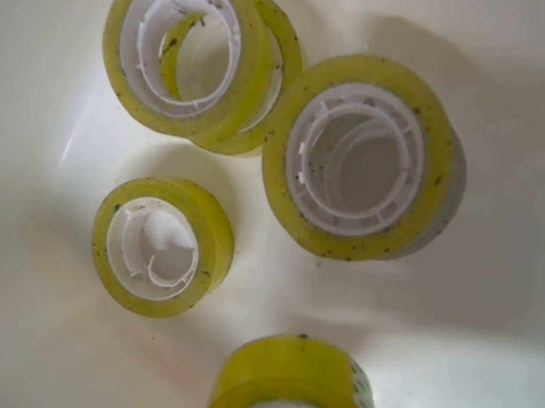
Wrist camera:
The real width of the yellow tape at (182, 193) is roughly 0.052 metres.
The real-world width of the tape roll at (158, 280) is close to 0.052 metres.
